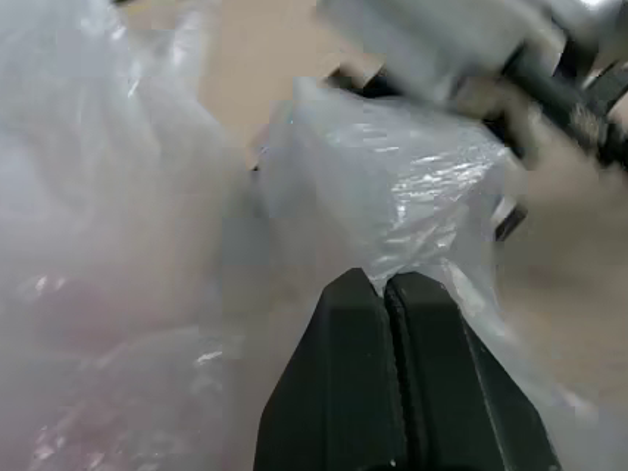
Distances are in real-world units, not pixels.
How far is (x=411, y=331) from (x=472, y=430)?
15 mm

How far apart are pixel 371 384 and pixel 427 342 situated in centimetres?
1.0

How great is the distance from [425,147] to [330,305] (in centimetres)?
5.8

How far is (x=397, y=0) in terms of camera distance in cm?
14.7

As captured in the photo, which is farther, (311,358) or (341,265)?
(341,265)

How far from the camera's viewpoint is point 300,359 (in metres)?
0.07

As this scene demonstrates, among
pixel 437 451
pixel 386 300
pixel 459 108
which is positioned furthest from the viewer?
pixel 459 108

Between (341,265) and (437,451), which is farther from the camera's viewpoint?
(341,265)

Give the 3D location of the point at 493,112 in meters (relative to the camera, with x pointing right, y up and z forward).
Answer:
(0.043, 0.030, 0.140)

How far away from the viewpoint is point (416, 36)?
0.459 ft

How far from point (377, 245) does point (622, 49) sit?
135 millimetres

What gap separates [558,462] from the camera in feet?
0.19

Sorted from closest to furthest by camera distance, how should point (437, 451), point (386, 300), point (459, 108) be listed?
point (437, 451), point (386, 300), point (459, 108)

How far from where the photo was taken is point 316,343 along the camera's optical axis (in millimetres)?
69

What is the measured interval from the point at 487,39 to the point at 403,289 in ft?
0.30

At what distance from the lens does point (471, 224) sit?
4.40 inches

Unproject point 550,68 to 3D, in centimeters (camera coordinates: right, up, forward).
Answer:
(6.1, 4.3, 14.9)

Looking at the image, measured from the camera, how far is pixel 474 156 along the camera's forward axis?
0.12m

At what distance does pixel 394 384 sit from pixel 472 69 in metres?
0.09

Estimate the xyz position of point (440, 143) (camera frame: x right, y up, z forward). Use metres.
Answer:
(0.027, 0.019, 0.122)

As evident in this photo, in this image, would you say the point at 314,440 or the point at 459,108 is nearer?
the point at 314,440

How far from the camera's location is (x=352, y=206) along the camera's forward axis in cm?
10.7

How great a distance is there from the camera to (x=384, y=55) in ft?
0.45
